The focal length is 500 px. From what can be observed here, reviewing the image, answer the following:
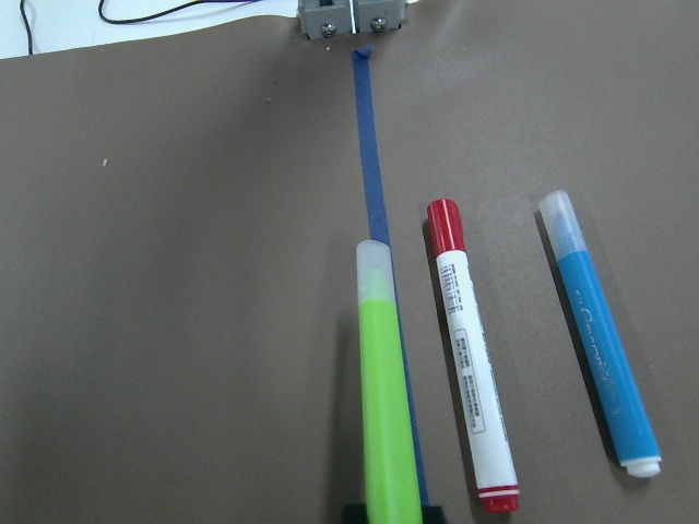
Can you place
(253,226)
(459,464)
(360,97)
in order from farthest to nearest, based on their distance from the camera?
1. (360,97)
2. (253,226)
3. (459,464)

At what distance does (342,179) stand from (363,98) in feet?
0.206

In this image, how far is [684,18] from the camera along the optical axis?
32.5 centimetres

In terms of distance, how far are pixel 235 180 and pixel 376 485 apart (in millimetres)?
197

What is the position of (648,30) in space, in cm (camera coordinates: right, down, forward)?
(19.2, -14.8, 32.3)

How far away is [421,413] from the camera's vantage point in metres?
0.223

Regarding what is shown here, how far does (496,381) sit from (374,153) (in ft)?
0.475

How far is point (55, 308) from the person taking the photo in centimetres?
26.4

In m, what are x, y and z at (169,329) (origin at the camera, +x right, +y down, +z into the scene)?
(-0.090, 0.035, 0.253)

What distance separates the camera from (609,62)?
1.024 ft

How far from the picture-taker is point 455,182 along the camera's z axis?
28.0 centimetres

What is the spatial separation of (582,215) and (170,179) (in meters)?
0.232

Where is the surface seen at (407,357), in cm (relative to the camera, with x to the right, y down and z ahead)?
(2.7, 4.6, 23.6)

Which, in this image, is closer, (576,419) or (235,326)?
(576,419)

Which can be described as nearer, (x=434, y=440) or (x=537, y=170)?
(x=434, y=440)

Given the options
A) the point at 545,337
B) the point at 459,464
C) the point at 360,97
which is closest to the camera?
the point at 459,464

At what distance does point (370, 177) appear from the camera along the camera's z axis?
287 mm

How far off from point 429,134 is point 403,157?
0.075 ft

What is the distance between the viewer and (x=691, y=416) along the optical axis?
21.3cm

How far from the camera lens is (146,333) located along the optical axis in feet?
0.831

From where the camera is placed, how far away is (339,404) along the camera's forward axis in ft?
0.750

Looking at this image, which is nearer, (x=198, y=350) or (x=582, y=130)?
(x=198, y=350)

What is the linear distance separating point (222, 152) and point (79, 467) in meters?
0.183
